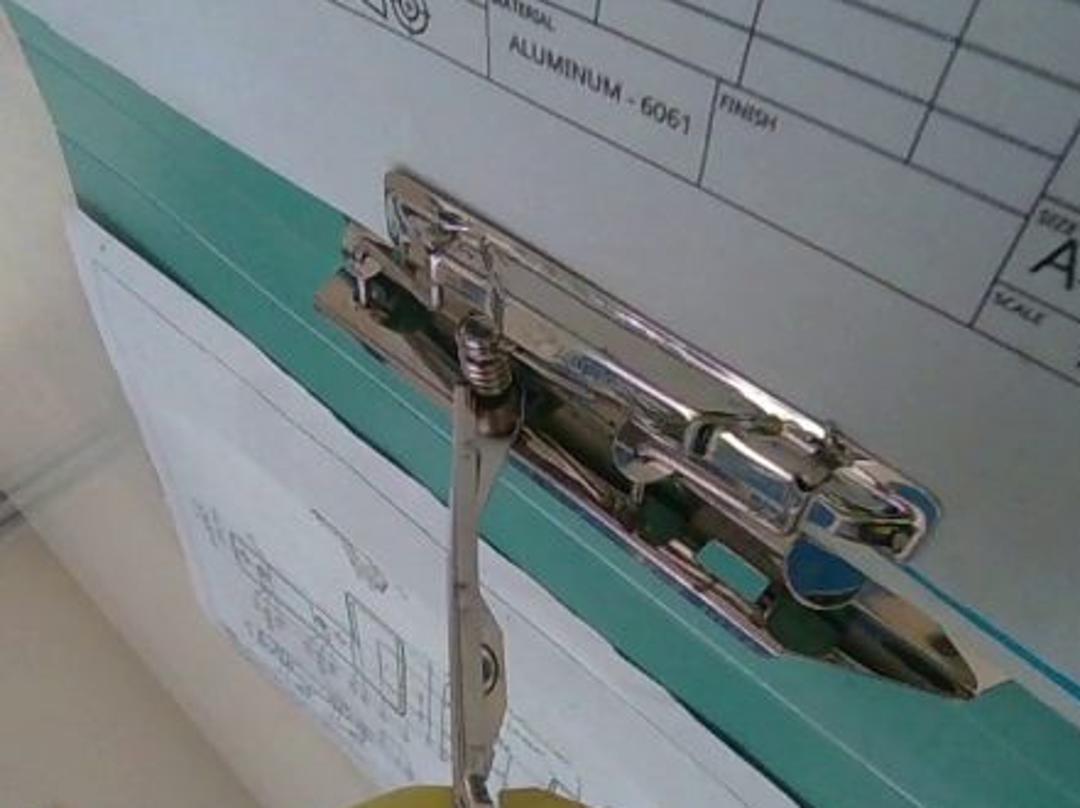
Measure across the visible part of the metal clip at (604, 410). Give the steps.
Real span ≈ 9.5 cm
Opposite edges: (346, 236), (955, 647)
Span in pixels = √((955 − 346)² + (647 − 236)²) = 735 px
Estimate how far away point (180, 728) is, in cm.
79.0
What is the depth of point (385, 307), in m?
0.140
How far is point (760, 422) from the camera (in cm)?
9.9
